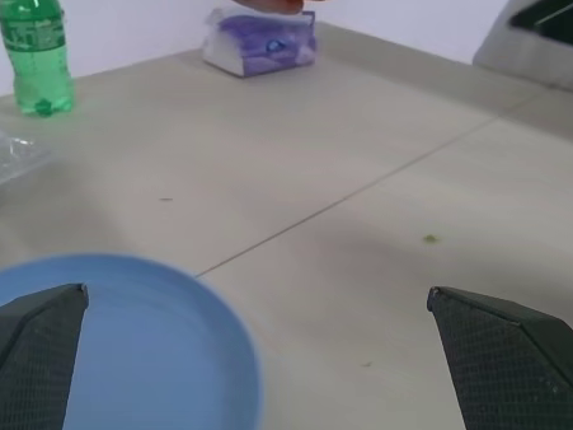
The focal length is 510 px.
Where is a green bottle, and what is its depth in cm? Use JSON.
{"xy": [32, 43], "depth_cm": 50.3}
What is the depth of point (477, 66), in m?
0.717
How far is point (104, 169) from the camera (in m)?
0.459
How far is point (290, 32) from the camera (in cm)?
66.5
